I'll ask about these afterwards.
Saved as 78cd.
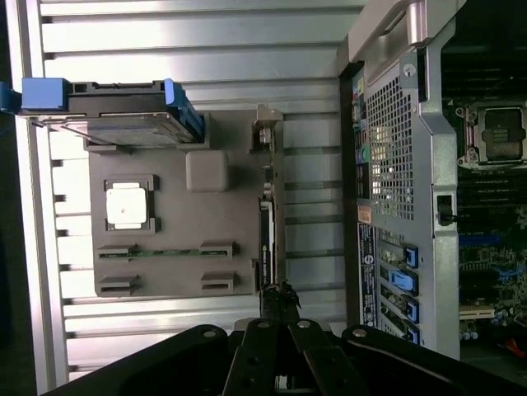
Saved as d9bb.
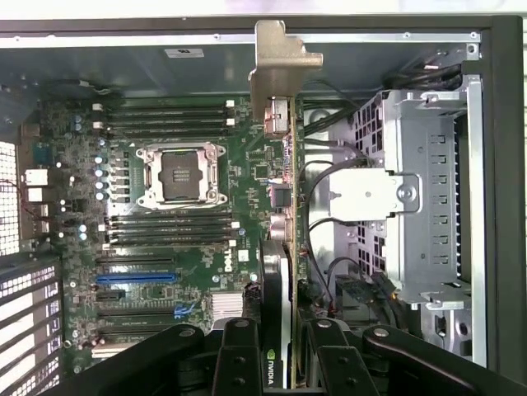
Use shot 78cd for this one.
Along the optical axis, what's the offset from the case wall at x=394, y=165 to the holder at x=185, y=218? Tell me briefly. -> Around 0.103 m deeper.
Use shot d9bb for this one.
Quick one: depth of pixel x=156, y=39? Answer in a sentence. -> That's 0.228 m.
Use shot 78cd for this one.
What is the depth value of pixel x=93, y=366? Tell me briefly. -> About 0.378 m from the camera.
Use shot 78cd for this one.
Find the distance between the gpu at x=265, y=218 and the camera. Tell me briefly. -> 0.294 m, roughly.
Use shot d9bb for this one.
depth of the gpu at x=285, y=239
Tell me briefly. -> Approximately 0.147 m.
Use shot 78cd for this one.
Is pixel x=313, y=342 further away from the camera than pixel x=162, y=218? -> Nope
